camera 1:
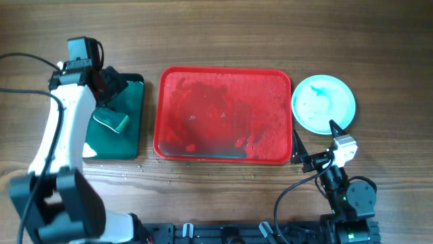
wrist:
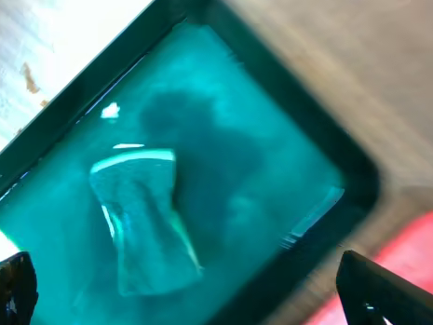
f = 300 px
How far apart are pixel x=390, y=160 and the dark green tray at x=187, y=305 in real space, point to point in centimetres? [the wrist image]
approximately 19.0 cm
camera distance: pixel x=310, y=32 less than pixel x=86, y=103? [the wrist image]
nope
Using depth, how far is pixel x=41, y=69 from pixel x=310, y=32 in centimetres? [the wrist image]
approximately 20.1 cm
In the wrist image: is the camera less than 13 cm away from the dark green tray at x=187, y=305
nope
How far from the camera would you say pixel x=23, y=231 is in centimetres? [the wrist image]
approximately 20.4 cm
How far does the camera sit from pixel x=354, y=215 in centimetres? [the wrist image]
approximately 20.7 cm
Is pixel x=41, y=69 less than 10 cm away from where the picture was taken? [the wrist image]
nope
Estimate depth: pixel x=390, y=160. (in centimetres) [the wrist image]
approximately 24.4 cm
